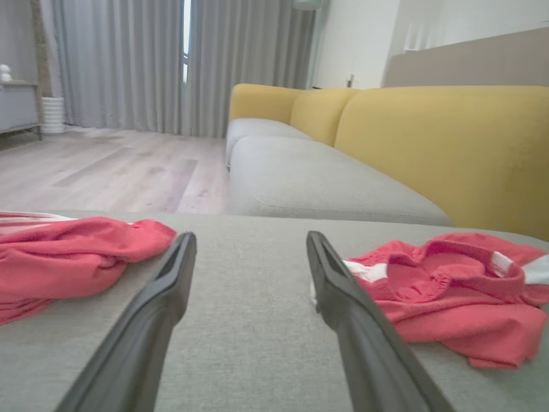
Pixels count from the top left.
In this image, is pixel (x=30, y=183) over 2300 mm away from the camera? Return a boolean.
false
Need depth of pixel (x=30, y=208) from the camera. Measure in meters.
~1.16 m
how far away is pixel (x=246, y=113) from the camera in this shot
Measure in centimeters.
~280 cm
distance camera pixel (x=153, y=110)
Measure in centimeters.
~341 cm
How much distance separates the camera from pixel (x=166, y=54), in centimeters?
~324 cm
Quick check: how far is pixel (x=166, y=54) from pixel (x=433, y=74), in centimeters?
~295 cm
